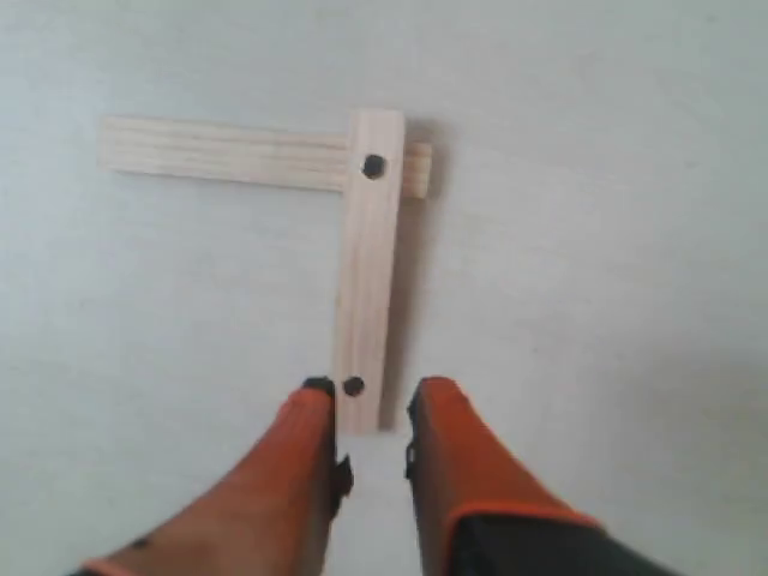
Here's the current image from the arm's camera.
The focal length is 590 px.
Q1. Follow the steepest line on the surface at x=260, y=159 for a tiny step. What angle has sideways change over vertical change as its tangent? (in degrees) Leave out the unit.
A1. 86

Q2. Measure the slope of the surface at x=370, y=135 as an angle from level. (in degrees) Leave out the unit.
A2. 4

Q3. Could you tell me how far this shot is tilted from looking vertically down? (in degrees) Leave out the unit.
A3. 10

